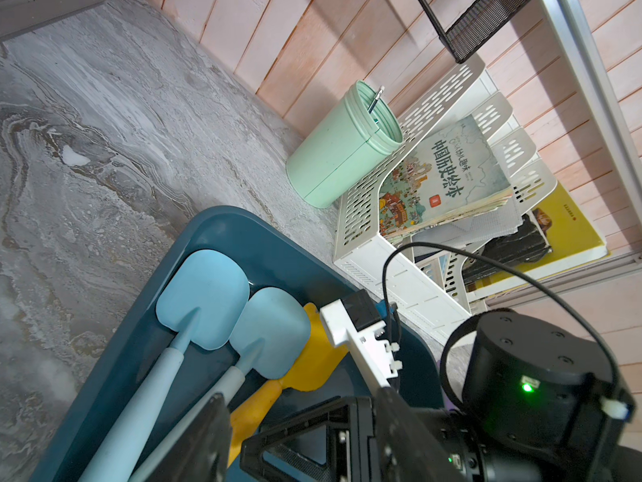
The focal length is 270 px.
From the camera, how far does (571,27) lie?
0.40 meters

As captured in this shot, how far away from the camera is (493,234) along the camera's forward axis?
41.5cm

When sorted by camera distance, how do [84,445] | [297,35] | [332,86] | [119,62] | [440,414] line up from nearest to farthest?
[84,445]
[440,414]
[119,62]
[297,35]
[332,86]

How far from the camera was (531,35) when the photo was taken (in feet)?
1.46

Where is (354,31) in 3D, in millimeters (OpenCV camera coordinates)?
(53, -317, 447)

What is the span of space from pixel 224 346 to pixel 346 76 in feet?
1.51

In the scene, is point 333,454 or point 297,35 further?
point 297,35

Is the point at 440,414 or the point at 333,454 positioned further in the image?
the point at 440,414

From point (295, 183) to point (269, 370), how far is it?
0.880ft

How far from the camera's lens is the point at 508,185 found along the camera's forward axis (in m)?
0.34

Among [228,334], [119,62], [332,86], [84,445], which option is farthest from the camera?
[332,86]

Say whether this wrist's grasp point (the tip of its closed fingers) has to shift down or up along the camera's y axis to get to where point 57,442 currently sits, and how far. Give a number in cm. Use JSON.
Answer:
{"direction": "down", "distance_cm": 3.3}

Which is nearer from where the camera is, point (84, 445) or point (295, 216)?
point (84, 445)

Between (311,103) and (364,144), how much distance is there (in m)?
0.22

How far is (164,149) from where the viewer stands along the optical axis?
11.87 inches

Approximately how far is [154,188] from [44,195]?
0.09 metres

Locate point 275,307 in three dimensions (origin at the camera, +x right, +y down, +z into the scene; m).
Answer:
(-0.047, 0.063, 0.269)

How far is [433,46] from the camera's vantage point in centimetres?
46.0

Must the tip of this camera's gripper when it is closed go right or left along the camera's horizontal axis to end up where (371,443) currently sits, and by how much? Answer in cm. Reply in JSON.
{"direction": "right", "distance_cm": 3.6}

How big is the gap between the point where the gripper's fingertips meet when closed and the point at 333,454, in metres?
0.10

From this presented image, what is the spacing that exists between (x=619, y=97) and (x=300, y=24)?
546 mm

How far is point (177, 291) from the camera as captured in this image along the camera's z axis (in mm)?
227

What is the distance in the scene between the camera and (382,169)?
0.46 m

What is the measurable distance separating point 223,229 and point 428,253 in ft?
1.20

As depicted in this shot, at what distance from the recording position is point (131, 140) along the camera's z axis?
278 millimetres

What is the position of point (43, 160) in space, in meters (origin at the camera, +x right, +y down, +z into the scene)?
(-0.236, -0.065, 0.214)

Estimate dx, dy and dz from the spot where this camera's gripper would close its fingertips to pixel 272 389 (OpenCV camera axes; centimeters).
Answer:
(-4.0, 7.8, 15.4)
